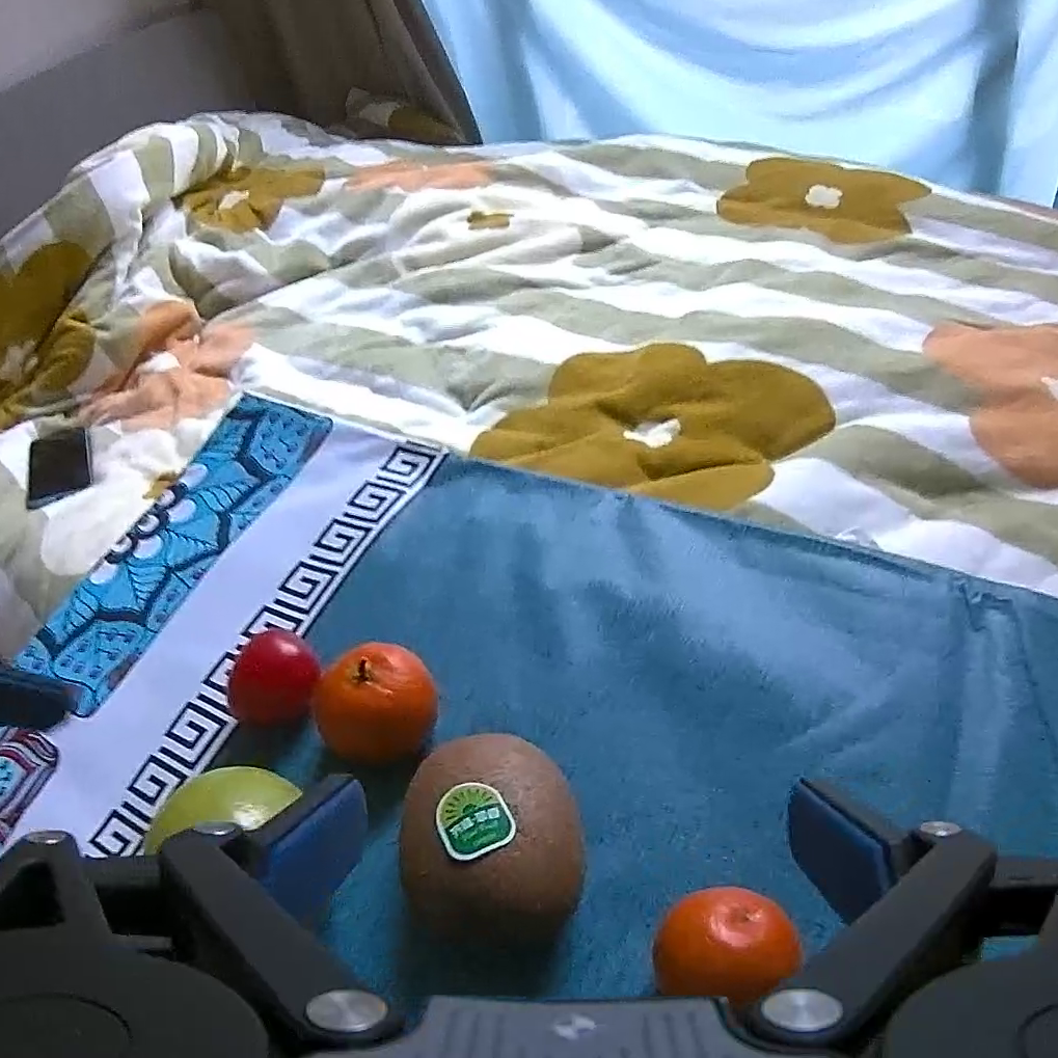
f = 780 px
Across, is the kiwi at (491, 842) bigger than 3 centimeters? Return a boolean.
True
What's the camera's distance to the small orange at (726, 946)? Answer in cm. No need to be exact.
About 17 centimeters.
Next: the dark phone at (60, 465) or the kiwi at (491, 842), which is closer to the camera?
The kiwi.
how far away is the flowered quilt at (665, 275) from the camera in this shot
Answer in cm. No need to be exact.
About 83 centimeters.
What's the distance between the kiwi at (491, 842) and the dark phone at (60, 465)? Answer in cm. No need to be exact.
About 80 centimeters.
